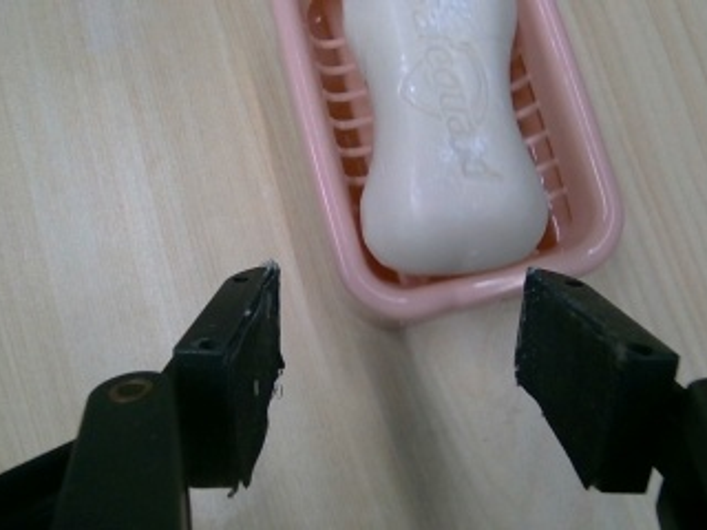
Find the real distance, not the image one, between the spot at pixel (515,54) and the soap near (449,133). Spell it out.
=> fifty-eight millimetres
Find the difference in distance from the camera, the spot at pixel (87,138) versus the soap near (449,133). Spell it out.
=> forty-eight millimetres
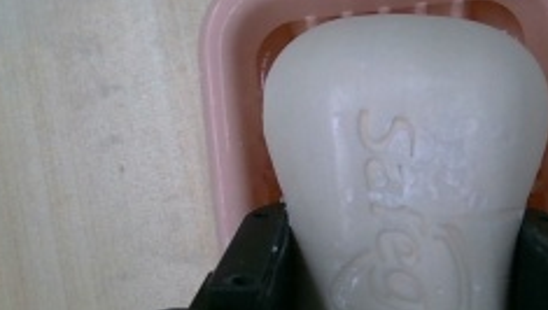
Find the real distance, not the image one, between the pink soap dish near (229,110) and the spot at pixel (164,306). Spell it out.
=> sixty-six millimetres
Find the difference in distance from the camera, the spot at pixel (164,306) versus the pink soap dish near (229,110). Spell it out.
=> thirty-three millimetres
